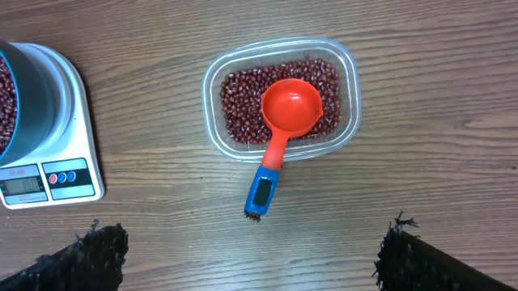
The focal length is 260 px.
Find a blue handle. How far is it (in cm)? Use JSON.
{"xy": [267, 176], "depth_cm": 25.9}
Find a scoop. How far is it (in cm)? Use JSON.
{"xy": [292, 101], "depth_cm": 28.6}
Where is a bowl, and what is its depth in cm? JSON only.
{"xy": [270, 52], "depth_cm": 26.8}
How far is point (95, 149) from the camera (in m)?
0.358
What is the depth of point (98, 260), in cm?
7.8
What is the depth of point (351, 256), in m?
0.343
